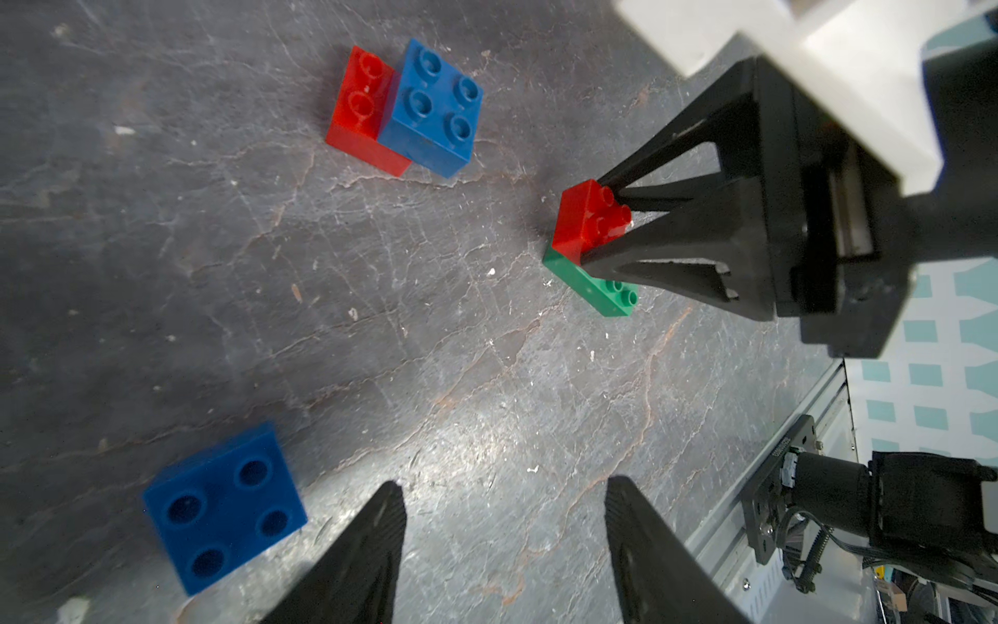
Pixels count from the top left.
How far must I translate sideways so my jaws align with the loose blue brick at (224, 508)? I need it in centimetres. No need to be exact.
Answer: left by 8 cm
